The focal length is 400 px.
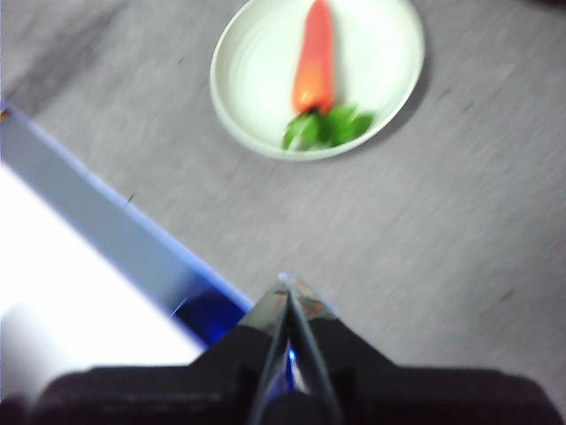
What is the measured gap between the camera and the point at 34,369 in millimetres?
366

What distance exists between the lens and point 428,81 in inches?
15.03

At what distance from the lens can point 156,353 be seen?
352mm

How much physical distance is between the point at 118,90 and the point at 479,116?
0.375 metres

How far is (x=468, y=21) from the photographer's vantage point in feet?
1.289

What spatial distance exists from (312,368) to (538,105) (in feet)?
1.188

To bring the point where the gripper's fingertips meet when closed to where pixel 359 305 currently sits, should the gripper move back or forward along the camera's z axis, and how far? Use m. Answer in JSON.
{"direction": "forward", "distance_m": 0.196}

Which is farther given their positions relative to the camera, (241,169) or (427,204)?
(241,169)

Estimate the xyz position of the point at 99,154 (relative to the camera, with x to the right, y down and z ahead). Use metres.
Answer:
(-0.202, -0.060, 0.425)

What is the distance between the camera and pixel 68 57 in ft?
1.568

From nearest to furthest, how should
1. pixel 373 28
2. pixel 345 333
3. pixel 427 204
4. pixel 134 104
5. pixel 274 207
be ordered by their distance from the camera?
pixel 345 333 → pixel 427 204 → pixel 274 207 → pixel 373 28 → pixel 134 104

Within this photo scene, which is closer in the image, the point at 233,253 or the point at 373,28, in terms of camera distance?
the point at 233,253

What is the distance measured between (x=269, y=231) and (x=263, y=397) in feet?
0.940

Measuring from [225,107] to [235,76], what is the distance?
4.6cm

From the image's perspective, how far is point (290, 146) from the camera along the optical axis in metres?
0.374

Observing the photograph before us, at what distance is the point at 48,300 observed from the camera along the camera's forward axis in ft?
1.264

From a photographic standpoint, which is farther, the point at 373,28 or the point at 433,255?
the point at 373,28

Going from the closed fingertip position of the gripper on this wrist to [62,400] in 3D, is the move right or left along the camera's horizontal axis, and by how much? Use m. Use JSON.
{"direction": "left", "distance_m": 0.030}

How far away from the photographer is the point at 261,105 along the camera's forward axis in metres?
0.407

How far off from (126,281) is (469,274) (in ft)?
0.999

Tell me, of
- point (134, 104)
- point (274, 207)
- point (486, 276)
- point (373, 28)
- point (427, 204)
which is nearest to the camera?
point (486, 276)

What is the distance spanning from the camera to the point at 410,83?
357mm

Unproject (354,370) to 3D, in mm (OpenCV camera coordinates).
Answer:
(10, 25, 62)

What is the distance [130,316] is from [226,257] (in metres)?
0.104

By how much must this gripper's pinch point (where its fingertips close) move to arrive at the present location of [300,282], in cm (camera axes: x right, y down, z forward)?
(0.9, 3.5, 21.1)

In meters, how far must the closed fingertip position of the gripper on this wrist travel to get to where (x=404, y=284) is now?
0.219

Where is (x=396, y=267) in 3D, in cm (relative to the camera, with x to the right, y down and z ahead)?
(8.9, 4.7, 33.3)
